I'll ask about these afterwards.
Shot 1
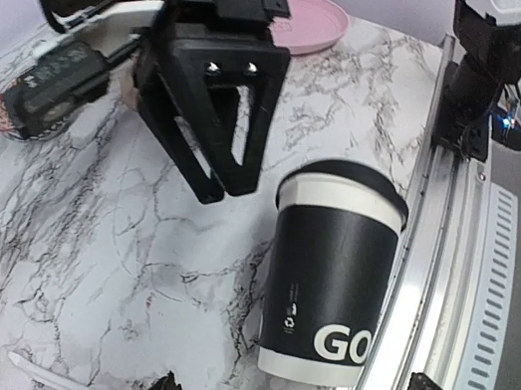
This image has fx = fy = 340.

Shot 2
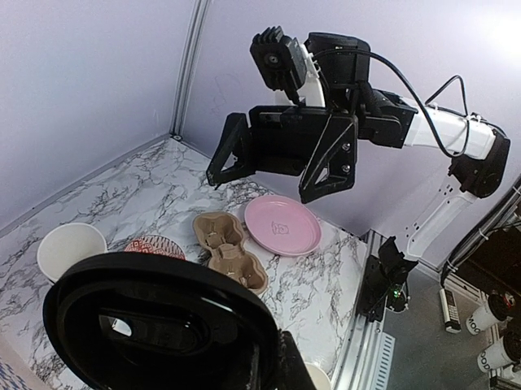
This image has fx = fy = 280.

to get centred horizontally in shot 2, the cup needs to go right.
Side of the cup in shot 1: right.
